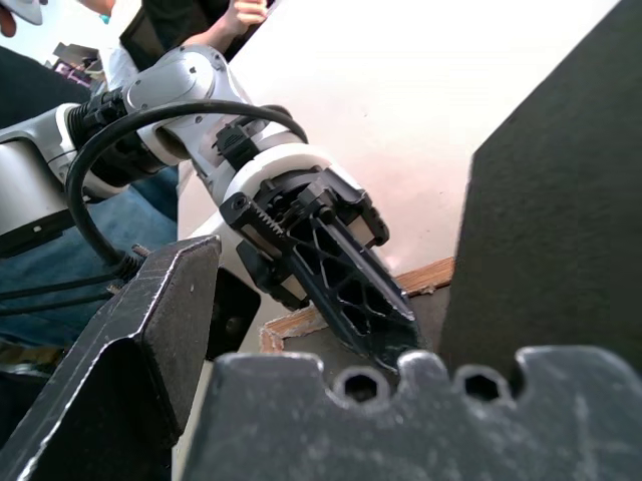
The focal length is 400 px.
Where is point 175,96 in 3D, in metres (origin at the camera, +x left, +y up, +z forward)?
(0.075, 0.077, 0.211)

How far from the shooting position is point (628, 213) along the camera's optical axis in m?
0.068

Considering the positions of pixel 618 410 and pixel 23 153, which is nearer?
pixel 618 410

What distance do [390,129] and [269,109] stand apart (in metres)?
0.104

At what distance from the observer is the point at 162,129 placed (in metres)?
0.215

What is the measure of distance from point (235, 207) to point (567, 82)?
0.108 metres

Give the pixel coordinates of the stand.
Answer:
(553, 201)

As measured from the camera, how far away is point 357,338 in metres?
0.121

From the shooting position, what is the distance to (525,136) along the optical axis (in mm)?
73

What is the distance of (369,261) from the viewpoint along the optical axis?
130 mm

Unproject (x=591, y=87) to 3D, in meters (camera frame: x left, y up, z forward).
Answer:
(-0.044, 0.024, 0.062)

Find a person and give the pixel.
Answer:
(202, 25)

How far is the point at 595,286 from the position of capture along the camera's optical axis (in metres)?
0.069

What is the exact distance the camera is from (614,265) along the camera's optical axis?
2.67 inches

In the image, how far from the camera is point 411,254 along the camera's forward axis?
0.697 ft

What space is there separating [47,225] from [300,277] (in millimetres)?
188

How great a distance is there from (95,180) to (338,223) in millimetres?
191

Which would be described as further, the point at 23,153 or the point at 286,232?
the point at 23,153
